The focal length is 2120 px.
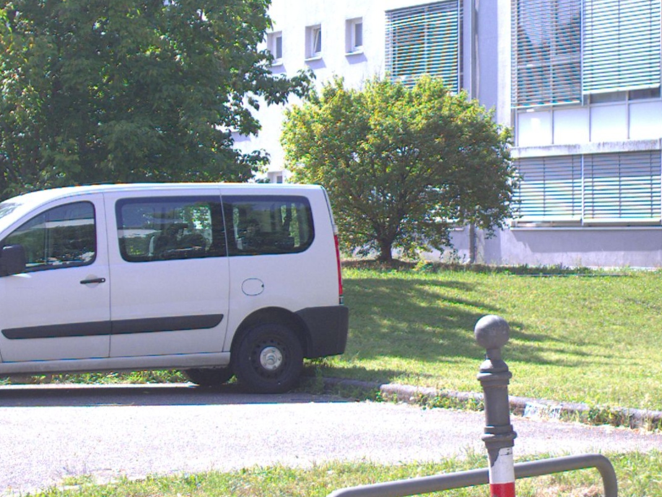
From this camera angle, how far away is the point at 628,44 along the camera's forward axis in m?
36.6

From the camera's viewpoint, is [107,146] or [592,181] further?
[592,181]

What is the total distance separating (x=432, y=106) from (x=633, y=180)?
408 centimetres

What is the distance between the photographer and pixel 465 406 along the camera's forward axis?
17086 millimetres

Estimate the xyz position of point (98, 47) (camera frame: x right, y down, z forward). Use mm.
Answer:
(-2951, -2530, 26809)

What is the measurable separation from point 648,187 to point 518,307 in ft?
31.1

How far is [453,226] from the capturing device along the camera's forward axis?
35.5 meters

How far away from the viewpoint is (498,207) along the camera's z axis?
36.0 metres

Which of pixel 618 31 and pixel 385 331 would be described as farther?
pixel 618 31

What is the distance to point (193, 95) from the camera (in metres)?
26.5

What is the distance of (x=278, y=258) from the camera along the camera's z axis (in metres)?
19.4

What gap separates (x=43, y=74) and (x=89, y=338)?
29.6 ft

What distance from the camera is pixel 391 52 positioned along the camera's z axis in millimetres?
43496

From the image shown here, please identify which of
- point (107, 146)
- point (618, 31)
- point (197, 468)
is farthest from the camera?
point (618, 31)

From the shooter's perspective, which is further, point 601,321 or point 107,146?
point 107,146

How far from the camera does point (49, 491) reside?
36.8 feet

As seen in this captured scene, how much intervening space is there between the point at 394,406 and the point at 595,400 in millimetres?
2232

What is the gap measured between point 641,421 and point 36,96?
13.6 metres

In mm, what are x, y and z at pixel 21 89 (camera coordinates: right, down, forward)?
(-3928, -2007, 26917)

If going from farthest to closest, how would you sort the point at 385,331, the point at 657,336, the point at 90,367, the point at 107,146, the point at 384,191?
the point at 384,191 → the point at 107,146 → the point at 657,336 → the point at 385,331 → the point at 90,367

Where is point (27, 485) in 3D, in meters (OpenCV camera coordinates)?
(-1.64, 1.27, 11.42)

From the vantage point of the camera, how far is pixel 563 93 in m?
38.5

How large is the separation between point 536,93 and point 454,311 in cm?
1348
